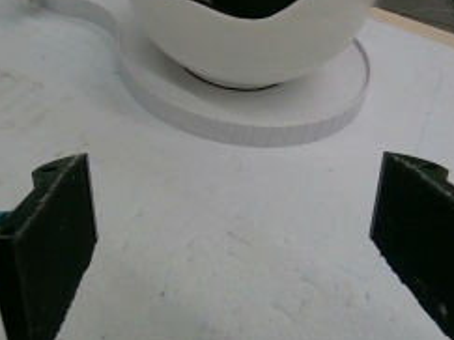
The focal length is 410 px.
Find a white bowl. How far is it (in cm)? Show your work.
Position in the image: (243, 53)
Opposite edges: (148, 33), (355, 33)
Span in the image = 355 − 148 = 207 px
Real span ≈ 10.5 cm
Distance from the camera = focal length × real span ÷ span in the image = 410 × 10.5 ÷ 207 = 20.8 cm
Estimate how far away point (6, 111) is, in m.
0.23
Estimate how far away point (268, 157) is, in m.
0.22
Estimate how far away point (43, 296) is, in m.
0.08
